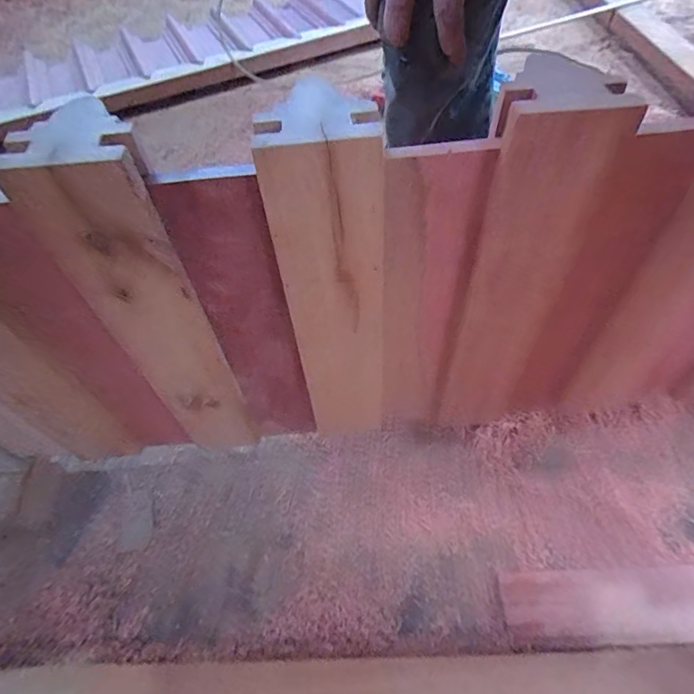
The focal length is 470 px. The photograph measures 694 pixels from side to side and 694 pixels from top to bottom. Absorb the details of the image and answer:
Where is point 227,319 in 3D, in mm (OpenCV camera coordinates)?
(-100, -23, 395)

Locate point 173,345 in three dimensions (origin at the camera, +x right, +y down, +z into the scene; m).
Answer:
(-0.144, -0.001, 0.391)

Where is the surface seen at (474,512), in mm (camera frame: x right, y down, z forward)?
(164, 213, 607)

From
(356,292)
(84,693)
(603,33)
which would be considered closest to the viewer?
(356,292)

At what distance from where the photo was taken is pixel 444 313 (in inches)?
15.70

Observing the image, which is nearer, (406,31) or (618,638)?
(406,31)

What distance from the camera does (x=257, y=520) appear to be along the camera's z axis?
2.050 ft

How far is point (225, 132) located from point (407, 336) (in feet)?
3.210

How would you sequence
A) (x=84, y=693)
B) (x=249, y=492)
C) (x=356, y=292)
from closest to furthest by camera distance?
(x=356, y=292), (x=84, y=693), (x=249, y=492)

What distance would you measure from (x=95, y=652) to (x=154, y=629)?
2.60 inches

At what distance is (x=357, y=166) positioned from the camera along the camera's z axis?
0.272 meters

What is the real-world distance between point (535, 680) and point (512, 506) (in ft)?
0.608

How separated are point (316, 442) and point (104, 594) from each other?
32.2 cm

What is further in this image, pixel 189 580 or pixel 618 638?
pixel 189 580

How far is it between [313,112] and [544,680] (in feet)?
1.890

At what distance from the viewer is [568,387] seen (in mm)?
512

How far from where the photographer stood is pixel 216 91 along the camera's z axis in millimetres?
1187

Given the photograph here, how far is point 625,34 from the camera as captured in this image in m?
1.263

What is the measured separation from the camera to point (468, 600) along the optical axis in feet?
1.813

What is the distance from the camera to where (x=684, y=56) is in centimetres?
120.7

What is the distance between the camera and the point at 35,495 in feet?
2.038

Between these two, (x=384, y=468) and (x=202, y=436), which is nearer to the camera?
(x=202, y=436)
